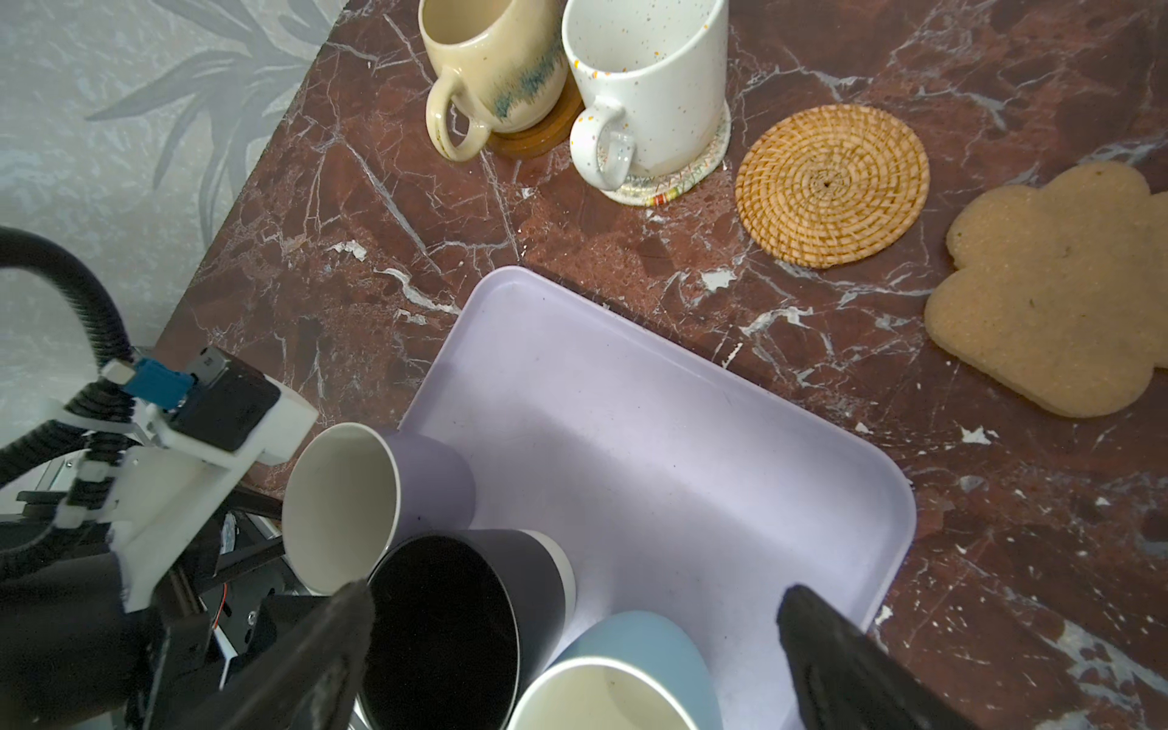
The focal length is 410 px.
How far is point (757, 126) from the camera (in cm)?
29.2
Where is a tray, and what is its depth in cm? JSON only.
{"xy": [664, 454], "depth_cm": 26.4}
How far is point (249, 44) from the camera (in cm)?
49.7
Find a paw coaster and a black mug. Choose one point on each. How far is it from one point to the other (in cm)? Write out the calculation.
Paw coaster: at (1049, 291), depth ≈ 21.3 cm
Black mug: at (442, 632), depth ≈ 23.7 cm
Difference across the image ≈ 36.8 cm
Depth difference = 23.7 - 21.3 = 2.4 cm
Total distance = √(difference across the image² + depth difference²) = √(36.8² + 2.4²) = 36.9 cm
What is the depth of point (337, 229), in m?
0.420
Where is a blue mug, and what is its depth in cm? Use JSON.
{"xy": [632, 639], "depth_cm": 17.8}
